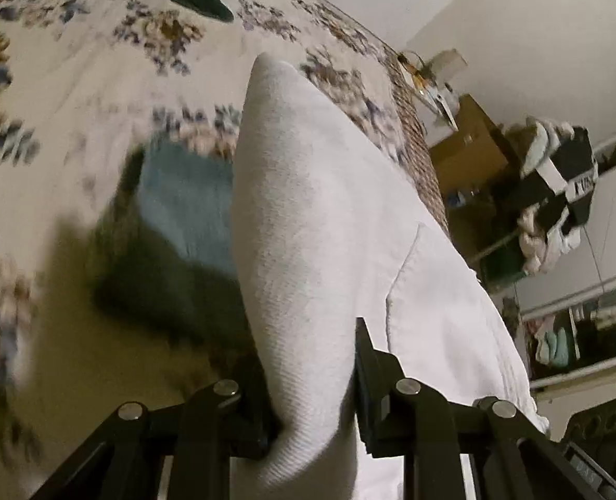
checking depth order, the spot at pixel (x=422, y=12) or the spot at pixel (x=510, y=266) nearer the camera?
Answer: the spot at pixel (x=422, y=12)
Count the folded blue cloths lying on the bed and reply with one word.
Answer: One
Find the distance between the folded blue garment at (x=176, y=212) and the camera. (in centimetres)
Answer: That's 33 cm.
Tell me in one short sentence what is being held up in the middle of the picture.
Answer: It is a piece of white fabric, possibly a garment.
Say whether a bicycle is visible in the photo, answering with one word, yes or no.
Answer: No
